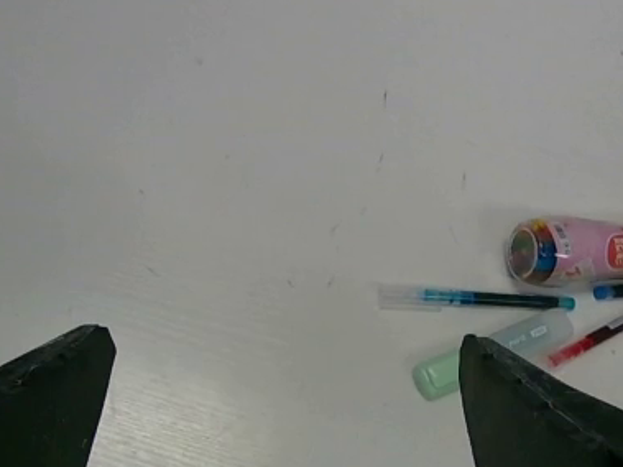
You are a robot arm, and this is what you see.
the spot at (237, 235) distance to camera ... 43.1 cm
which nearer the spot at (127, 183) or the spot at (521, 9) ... The spot at (127, 183)
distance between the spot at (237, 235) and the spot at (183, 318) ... 6.6 cm
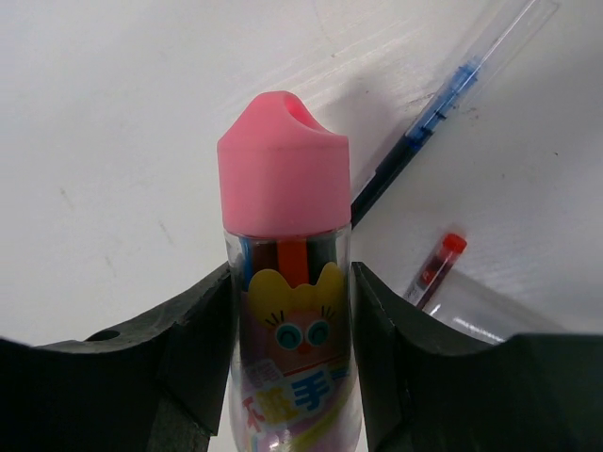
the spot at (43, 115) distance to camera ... 23.9 cm
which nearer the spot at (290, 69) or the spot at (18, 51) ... The spot at (290, 69)
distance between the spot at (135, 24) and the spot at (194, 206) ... 10.1 cm
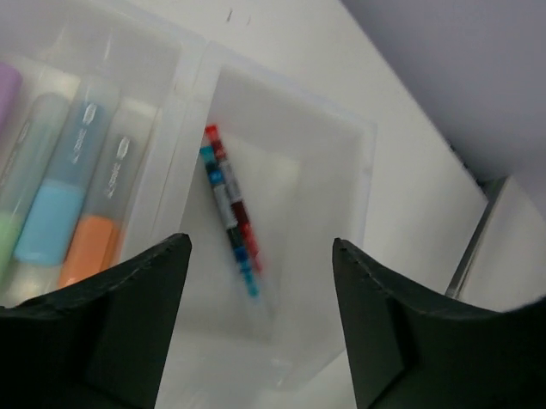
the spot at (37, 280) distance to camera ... 18.5 cm
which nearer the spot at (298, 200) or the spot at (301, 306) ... The spot at (301, 306)
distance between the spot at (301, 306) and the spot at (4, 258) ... 17.1 cm
